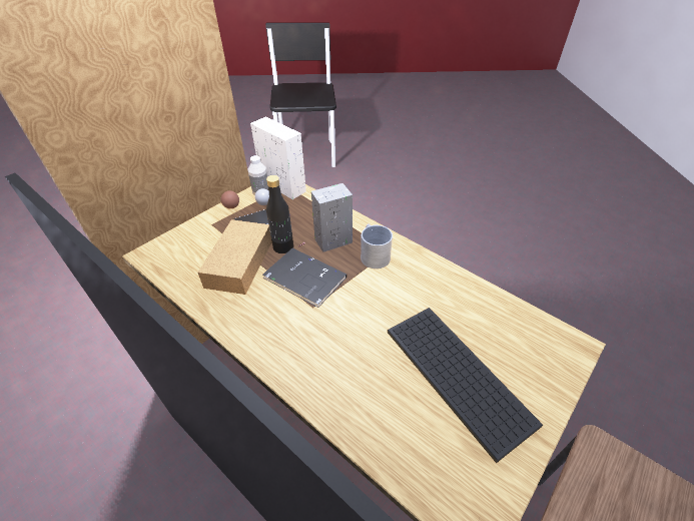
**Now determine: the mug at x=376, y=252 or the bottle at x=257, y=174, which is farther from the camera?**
the bottle

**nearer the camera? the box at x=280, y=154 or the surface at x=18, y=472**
the box at x=280, y=154

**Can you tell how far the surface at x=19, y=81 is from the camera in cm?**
about 101.0 cm

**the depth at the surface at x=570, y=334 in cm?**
about 96.9 cm

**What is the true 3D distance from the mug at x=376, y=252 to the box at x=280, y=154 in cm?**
about 45.1 cm

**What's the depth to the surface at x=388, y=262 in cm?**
about 113.3 cm

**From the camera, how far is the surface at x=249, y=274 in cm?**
about 107.3 cm

